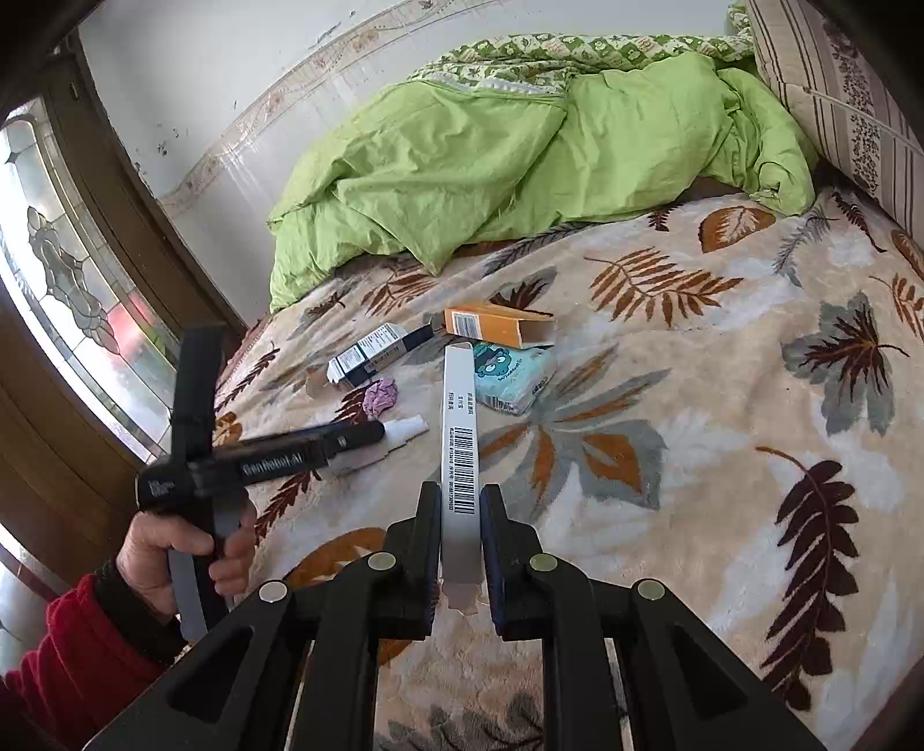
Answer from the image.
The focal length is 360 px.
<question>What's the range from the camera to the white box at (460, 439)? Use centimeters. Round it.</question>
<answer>13</answer>
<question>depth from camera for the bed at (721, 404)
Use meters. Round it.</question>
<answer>0.18</answer>
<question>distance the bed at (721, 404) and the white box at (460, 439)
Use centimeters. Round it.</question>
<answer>17</answer>
